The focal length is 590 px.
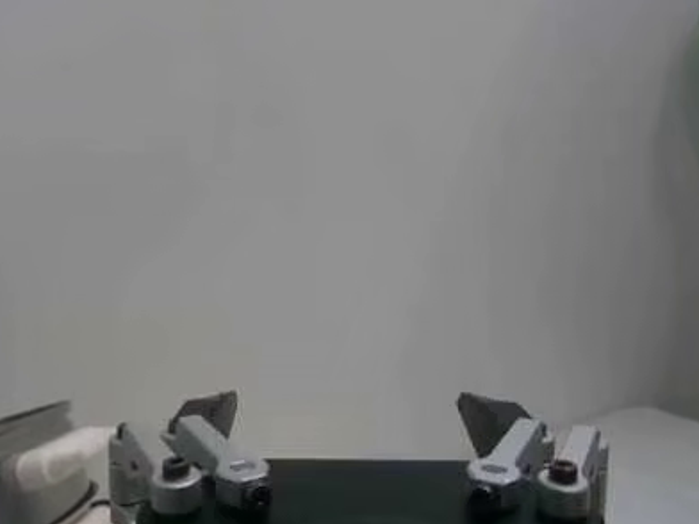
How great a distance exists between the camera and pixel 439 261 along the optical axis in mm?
701

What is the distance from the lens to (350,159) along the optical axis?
68.8cm

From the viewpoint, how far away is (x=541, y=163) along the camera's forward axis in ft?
2.40

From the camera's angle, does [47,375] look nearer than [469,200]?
Yes

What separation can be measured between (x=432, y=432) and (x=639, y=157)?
43.5 cm

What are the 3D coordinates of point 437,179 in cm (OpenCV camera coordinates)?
(10.5, -9.9, 70.7)

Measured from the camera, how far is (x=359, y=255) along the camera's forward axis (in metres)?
0.68

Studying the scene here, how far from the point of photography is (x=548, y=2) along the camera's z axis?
75.2 cm

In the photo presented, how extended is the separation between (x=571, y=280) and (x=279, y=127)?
0.40m

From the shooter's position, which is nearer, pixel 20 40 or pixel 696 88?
pixel 20 40

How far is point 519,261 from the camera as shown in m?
0.72

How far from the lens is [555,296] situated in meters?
0.72

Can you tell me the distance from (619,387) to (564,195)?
0.25 meters

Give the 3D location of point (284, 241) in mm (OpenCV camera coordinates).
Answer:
(-75, -23, 668)

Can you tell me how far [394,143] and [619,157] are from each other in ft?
0.96

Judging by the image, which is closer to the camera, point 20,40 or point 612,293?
point 20,40

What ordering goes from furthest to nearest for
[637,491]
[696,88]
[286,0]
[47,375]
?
[696,88]
[286,0]
[47,375]
[637,491]

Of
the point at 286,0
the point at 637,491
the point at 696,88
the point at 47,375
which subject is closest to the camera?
the point at 637,491

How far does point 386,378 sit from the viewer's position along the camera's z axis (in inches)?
26.78

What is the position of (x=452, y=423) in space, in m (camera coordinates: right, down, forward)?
(0.119, 0.189, 0.690)

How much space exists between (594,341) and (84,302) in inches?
23.77

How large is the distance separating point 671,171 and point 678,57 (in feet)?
0.51

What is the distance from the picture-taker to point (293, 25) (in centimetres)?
68.6
